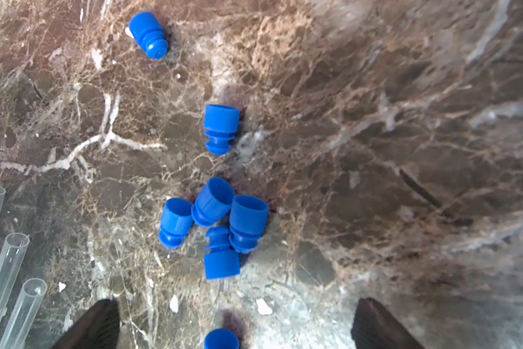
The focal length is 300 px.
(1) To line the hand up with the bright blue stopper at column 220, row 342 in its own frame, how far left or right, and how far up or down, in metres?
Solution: 0.006 left; 0.047 down
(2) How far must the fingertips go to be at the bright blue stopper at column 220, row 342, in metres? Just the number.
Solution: 0.052
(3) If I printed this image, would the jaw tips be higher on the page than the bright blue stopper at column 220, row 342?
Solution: yes
